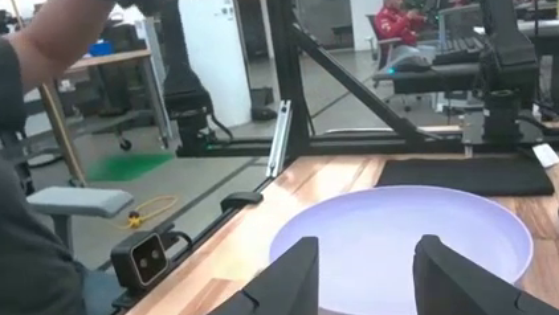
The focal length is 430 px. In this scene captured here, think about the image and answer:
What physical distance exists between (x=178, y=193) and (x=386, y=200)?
2404 mm

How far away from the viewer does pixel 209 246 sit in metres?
0.53

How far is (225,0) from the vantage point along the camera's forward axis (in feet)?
12.24

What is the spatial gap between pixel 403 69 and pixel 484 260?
95.1 cm

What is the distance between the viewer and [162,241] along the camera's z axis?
48.7 cm

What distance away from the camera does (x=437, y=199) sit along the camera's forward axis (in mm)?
491

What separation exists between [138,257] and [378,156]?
45.3cm

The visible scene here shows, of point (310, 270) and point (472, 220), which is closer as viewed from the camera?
point (310, 270)

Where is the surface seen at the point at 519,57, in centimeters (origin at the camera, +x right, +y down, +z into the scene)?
(36.0, -15.0, 61.8)

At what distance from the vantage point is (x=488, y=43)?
2.148ft

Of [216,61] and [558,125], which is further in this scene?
[216,61]

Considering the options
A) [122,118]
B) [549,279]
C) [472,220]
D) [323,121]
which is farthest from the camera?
[122,118]

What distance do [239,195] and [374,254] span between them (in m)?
0.27

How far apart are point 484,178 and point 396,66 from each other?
2.448 feet

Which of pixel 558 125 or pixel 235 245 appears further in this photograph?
pixel 558 125

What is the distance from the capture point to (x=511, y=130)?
2.149 ft

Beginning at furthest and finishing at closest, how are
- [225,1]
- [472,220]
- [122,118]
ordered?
1. [122,118]
2. [225,1]
3. [472,220]

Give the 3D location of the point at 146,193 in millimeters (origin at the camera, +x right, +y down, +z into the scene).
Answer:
(-847, 238, 2884)

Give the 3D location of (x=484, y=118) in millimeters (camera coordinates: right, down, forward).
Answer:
(366, -70, 742)

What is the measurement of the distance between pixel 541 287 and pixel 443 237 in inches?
4.61

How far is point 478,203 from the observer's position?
0.45 metres

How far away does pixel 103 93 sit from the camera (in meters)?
4.21

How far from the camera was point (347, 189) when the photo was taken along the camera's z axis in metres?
0.63
